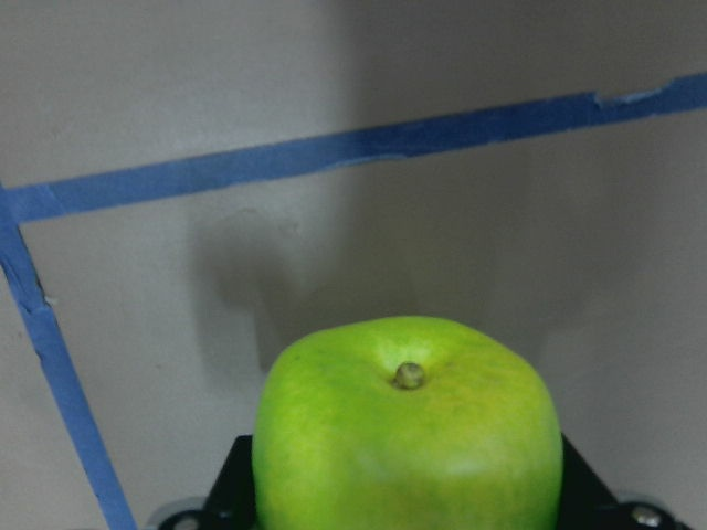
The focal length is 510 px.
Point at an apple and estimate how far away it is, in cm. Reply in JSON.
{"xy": [399, 422], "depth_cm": 11.1}
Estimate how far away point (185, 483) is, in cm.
18.4
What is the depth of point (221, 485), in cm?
12.1
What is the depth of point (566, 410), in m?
0.185
